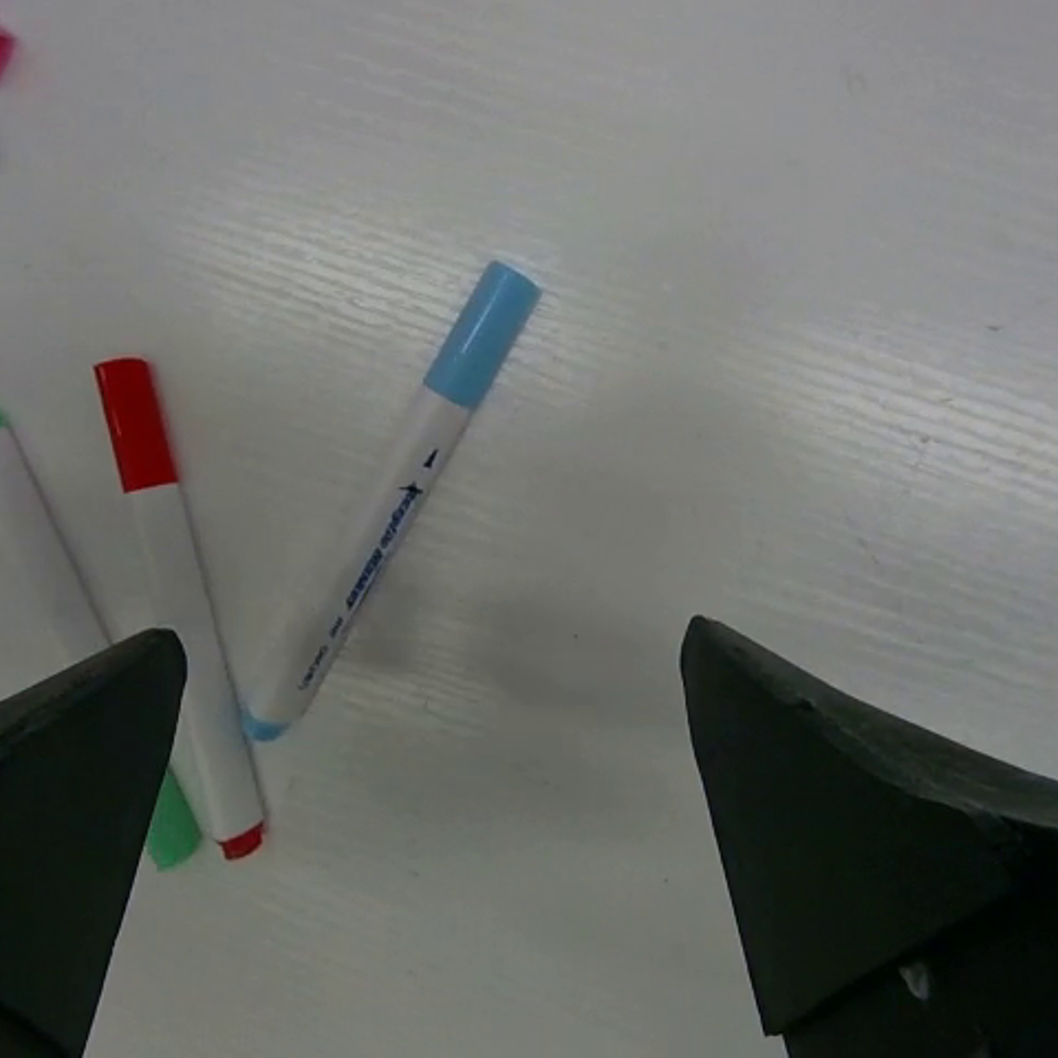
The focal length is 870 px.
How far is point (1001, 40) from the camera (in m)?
0.170
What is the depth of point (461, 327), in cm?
18.9
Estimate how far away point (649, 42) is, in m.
0.179
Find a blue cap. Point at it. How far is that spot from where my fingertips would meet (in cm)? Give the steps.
Where the fingertips would meet: pixel (429, 648), depth: about 14.9 cm
Blue cap: pixel (492, 318), depth: about 18.6 cm
Forward = object depth - fingertip depth = 18.6 - 14.9 = 3.7 cm
Right of the fingertips: about 1.2 cm
Down from the fingertips: about -6.6 cm
Distance = sqrt(forward^2 + right^2 + down^2) = sqrt(3.7^2 + 1.2^2 + (-6.6)^2) = 7.7 cm
